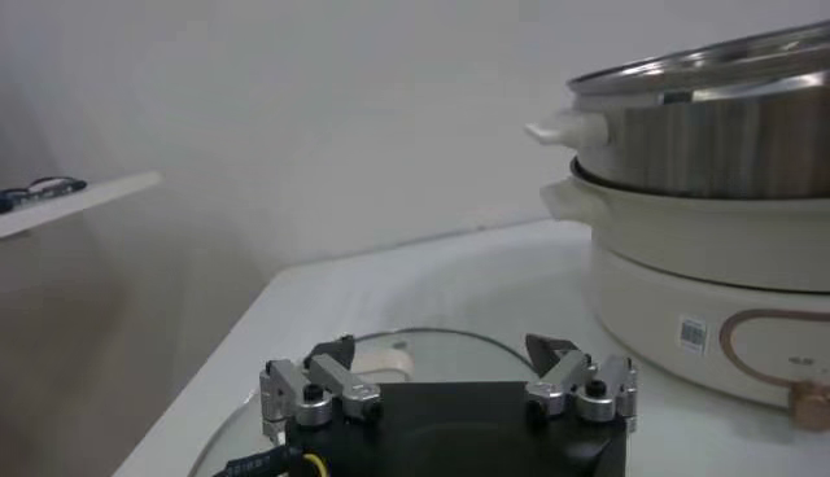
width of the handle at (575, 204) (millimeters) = 30
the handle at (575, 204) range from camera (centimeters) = 33.8
